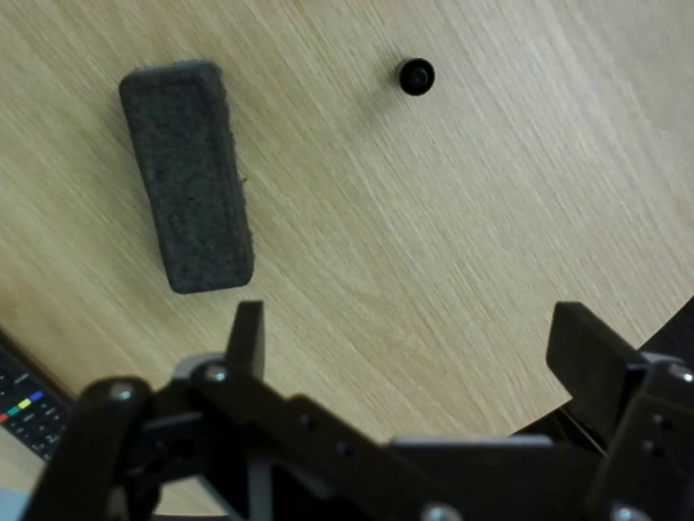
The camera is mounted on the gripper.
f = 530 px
Relative to the camera, is the eraser at pixel column 189, row 181 farther off than the spot at column 29, row 398? Reply YES or NO.

NO

Estimate the distance from the camera to the spot at column 456, row 65. Round it.

About 30 centimeters

Give the depth of the spot at column 69, row 177 relative to the camera. Round it.

About 31 centimeters

Could you tell me how far apart the spot at column 69, row 177 and the eraser at pixel column 189, row 181 really are? Round it.

About 8 centimeters

Please tell me whether the spot at column 330, row 438 or the spot at column 617, row 247 is farther from the camera.

The spot at column 617, row 247

Now find how far the spot at column 29, row 398 is from the spot at column 456, row 65. Round it.

About 34 centimeters

If I'm looking through this camera, how far away is the spot at column 270, row 399? Round it.

About 10 centimeters

